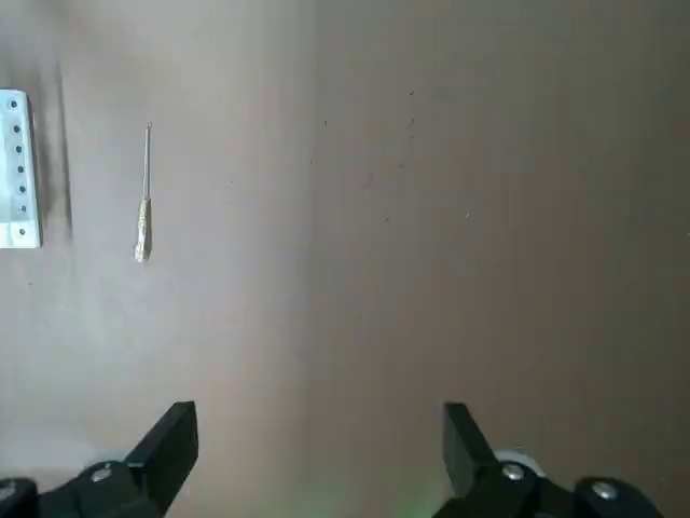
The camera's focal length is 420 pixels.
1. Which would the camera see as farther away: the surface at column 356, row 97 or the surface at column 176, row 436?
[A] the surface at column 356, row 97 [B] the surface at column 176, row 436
A
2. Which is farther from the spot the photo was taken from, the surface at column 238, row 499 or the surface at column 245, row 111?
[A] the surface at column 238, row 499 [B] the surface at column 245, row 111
A
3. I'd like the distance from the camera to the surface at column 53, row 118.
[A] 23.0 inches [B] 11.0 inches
A
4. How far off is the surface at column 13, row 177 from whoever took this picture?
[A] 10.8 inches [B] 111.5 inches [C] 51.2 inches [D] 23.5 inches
D
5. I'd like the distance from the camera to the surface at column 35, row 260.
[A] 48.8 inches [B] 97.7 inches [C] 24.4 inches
C
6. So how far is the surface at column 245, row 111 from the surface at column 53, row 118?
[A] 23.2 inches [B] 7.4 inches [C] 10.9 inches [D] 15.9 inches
C
